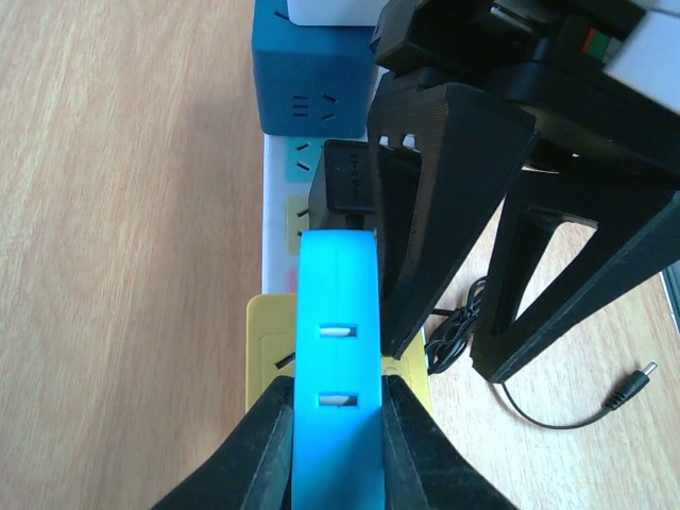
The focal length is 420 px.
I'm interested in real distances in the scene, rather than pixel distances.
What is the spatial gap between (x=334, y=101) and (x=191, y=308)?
5.27 inches

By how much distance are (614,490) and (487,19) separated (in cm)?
23.3

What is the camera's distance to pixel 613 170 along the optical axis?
11.0 cm

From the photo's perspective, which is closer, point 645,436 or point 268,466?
point 268,466

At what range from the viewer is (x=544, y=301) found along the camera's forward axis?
123 mm

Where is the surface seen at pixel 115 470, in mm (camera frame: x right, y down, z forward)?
(-106, 104, 197)

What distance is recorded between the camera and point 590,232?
0.262m

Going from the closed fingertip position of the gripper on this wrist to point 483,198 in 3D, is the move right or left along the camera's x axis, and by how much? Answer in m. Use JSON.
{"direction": "right", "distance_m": 0.032}

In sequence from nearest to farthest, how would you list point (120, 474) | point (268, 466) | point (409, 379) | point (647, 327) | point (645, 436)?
point (268, 466)
point (409, 379)
point (120, 474)
point (645, 436)
point (647, 327)

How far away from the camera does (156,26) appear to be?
303 mm

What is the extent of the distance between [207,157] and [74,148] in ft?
0.274

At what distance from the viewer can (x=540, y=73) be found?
0.082 metres

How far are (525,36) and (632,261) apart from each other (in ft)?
0.211

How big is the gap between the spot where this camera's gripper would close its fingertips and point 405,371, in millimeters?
44

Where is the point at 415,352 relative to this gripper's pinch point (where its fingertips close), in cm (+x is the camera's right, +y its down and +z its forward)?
(2.6, -0.1, 4.2)

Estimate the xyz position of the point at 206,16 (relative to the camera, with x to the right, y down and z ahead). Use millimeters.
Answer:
(-98, -177, 310)

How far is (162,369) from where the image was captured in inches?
8.46

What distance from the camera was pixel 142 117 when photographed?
272 millimetres

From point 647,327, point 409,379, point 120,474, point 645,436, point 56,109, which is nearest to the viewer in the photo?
point 409,379

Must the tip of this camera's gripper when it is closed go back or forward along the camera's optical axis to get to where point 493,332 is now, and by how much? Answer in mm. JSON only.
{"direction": "forward", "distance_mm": 46}

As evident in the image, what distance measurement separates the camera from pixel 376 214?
0.133 metres

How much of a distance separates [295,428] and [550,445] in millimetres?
194

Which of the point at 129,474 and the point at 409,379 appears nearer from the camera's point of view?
the point at 409,379

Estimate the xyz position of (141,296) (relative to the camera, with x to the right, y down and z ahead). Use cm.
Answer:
(-10.7, 2.5, 22.8)

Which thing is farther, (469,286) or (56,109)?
(56,109)

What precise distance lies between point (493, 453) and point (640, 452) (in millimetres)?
78

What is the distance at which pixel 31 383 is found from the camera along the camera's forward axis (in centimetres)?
20.8
